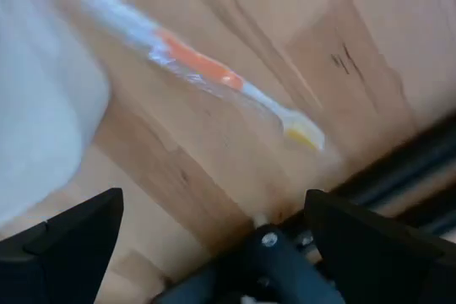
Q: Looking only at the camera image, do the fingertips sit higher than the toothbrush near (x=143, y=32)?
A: No.
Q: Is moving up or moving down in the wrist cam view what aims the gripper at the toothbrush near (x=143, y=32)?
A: Up.
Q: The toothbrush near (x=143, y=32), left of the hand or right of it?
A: Left.
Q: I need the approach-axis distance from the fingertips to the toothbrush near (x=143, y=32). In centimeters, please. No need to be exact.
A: 8 cm.
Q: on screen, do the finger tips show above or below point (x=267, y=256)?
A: Above.
